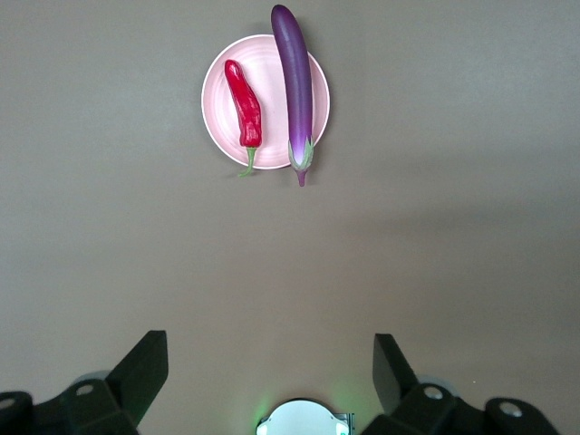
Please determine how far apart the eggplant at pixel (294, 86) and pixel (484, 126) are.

About 0.31 metres

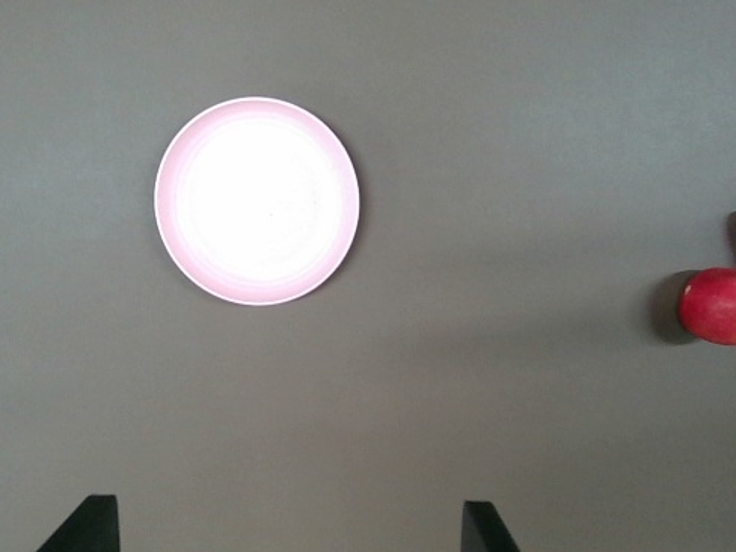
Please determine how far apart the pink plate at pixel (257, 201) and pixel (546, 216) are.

About 0.29 metres

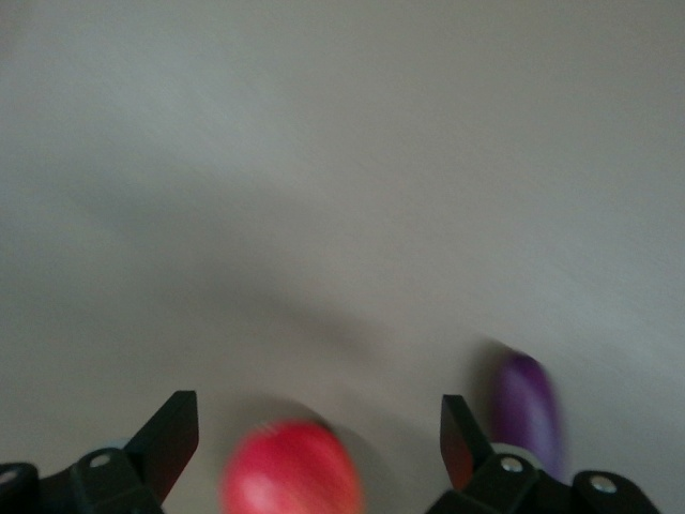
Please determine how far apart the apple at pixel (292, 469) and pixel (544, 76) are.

About 0.26 metres

